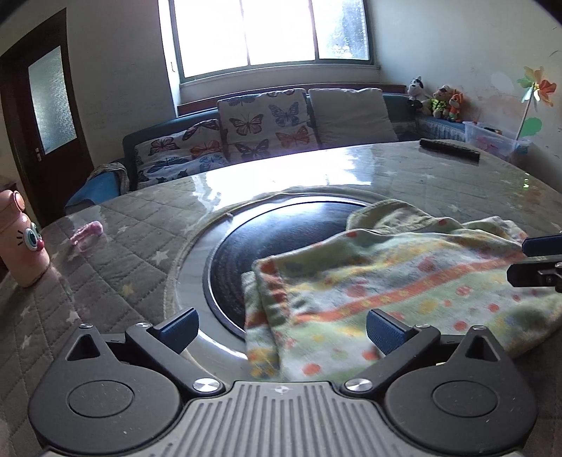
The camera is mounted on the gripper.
Question: For this image, determine the depth of the folded cloth at pixel x=404, y=292. Round it.
Answer: 18cm

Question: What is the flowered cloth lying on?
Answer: The table, partly over a dark round piece

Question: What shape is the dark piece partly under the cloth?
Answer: It is round.

Question: what is distance of the table at pixel x=116, y=253 to the camera
Round it.
Answer: 31cm

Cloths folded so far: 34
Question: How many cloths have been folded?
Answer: 34 cloths have been folded so far.

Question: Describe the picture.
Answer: Black gripper fingers are near a flowered cloth on a table, with a cushioned sofa and a bright window behind.

